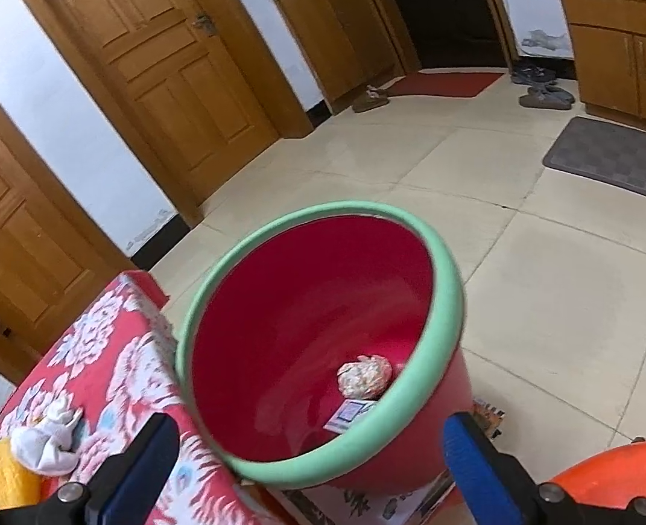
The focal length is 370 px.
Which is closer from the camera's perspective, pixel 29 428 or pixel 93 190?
pixel 29 428

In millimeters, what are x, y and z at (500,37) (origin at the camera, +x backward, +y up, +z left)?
(-1720, 1373, -1046)

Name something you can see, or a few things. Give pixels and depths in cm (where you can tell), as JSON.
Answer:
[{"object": "crumpled paper ball", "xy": [364, 375], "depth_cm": 44.8}, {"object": "white bag", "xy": [46, 440], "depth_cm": 22.2}, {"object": "bin", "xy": [325, 343], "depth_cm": 45.4}, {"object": "small card", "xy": [348, 414]}]

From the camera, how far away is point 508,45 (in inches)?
67.46

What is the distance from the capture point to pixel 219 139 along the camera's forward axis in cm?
213.1

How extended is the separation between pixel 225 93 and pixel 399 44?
1.278 metres

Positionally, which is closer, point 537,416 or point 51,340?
point 537,416

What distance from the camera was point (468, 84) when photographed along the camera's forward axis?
6.301 ft

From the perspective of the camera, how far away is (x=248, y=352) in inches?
15.06

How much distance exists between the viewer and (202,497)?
0.169 metres

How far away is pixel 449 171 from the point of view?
1300 millimetres

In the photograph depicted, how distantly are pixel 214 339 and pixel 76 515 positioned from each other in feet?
0.979

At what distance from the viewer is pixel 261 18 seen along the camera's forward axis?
1.807m

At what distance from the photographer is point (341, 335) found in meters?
0.457

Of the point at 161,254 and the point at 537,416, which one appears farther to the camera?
the point at 161,254

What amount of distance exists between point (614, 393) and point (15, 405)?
40.97 inches

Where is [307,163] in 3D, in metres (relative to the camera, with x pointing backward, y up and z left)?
(-1.885, 0.515, 0.075)

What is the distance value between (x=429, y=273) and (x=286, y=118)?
2.162 meters
